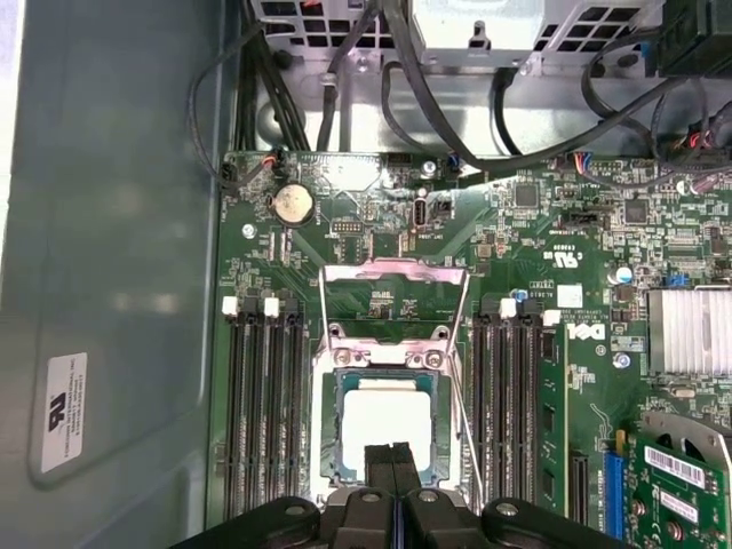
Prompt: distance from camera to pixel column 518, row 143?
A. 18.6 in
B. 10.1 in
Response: B.

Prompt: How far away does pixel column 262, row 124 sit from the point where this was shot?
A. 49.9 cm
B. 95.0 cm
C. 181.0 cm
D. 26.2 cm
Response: D.

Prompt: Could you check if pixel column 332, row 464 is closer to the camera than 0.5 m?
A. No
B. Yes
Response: B.

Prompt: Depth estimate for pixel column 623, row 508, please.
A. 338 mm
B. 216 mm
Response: B.

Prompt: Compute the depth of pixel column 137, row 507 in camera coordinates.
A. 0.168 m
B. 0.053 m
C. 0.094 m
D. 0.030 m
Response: A.

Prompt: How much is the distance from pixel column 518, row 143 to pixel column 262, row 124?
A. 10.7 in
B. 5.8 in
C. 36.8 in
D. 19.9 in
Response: B.

